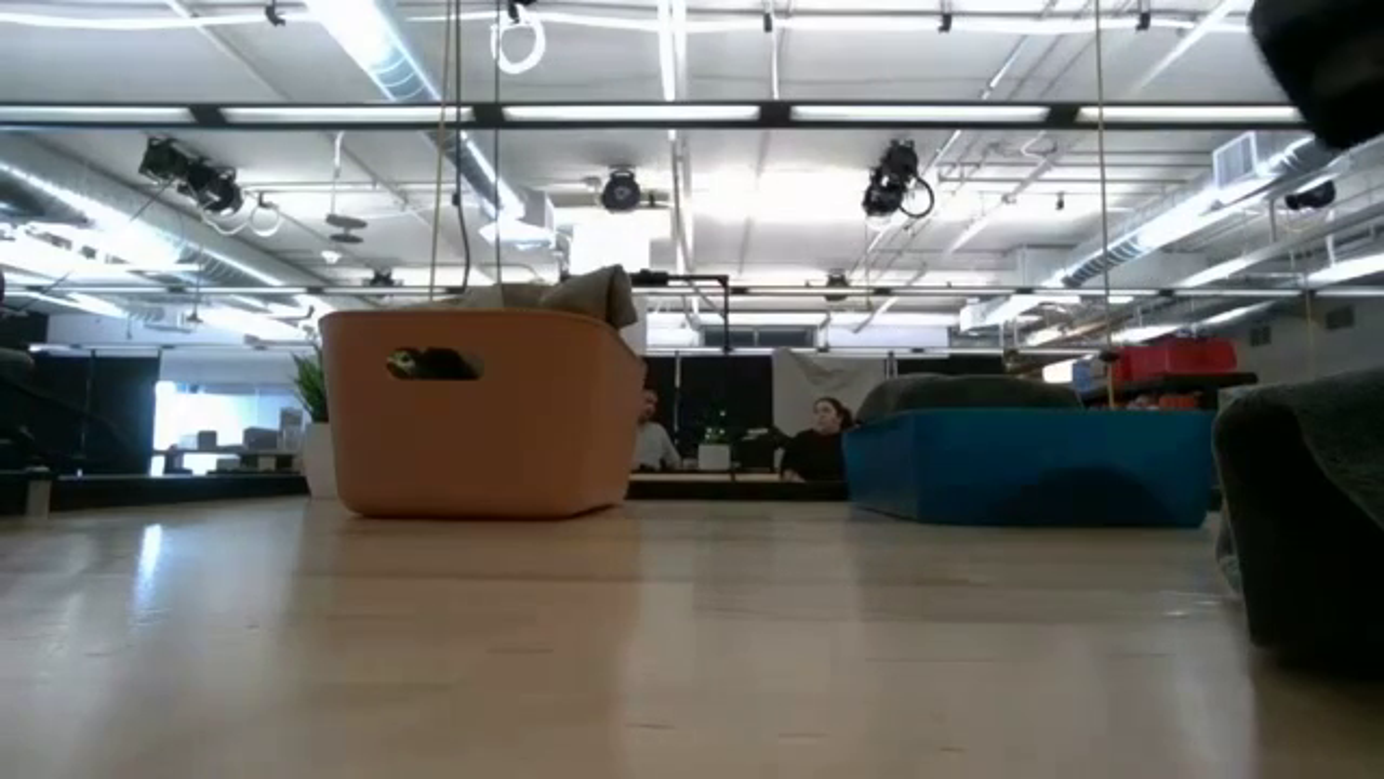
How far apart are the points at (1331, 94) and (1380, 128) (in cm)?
2.2
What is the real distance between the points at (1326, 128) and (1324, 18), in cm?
2.8
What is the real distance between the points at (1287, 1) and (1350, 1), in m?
0.031
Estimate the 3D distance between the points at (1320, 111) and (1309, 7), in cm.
3.6
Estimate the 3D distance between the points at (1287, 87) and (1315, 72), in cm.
0.6
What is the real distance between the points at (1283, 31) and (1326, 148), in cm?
4.9
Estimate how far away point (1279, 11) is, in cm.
16.3
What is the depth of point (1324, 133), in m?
0.190
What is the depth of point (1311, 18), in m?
0.180
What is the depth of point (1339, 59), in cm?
17.7
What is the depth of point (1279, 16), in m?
0.164
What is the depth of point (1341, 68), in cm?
17.9
